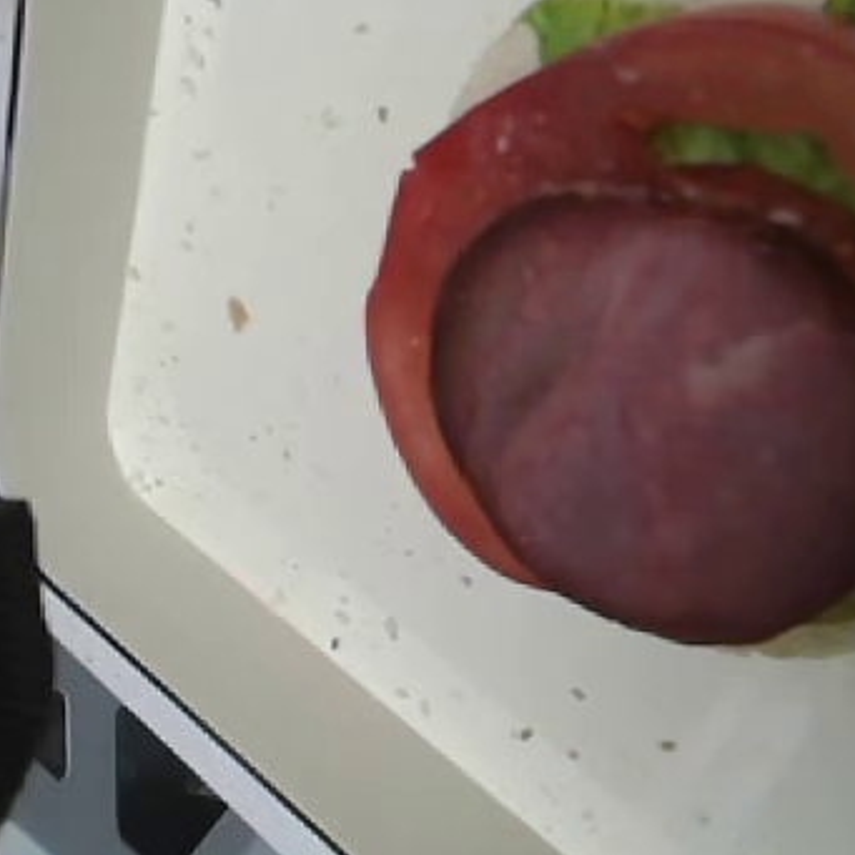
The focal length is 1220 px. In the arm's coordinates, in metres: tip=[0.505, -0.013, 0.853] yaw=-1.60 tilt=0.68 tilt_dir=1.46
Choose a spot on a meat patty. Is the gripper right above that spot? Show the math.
Meat patty: at (663, 409)
Spot straight below the gripper: (641, 470)
Gap right in the image ≈ 0.002 m
Gap up in the image ≈ 0.008 m
Image right, in the arm's axes = (cos(yaw), sin(yaw)) = (cos(-1.60), sin(-1.60)) = (-0.029, -1.000)
Image up, in the arm's axes = (-sin(yaw), cos(yaw)) = (1.000, -0.029)
Move = gap right × image right + gap up × image up = 0.002 × (-0.029, -1.000) + 0.008 × (1.000, -0.029) = (0.008, -0.002) m
Goal = tip + move = (0.505, -0.013) + (0.008, -0.002) = (0.513, -0.015) m
Length of the move = √(0.008² + (-0.002)²) = 0.008 m
Lined up (within 0.02 m)? 0.008 < 0.02, so yes
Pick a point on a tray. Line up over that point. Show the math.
Tray: at (259, 73)
Spot straight below the gripper: (641, 470)
Gap right in the image ≈ -0.099 m
Gap up in the image ≈ 0.031 m
Image right, in the arm's axes = (cos(yaw), sin(yaw)) = (cos(-1.60), sin(-1.60)) = (-0.029, -1.000)
Image up, in the arm's axes = (-sin(yaw), cos(yaw)) = (1.000, -0.029)
Move = gap right × image right + gap up × image up = -0.099 × (-0.029, -1.000) + 0.031 × (1.000, -0.029) = (0.034, 0.098) m
Goal = tip + move = (0.505, -0.013) + (0.034, 0.098) = (0.539, 0.085) m
Length of the move = √(0.034² + 0.098²) = 0.104 m
Lined up already (within 0.02 m)? 0.104 ≥ 0.02, so no
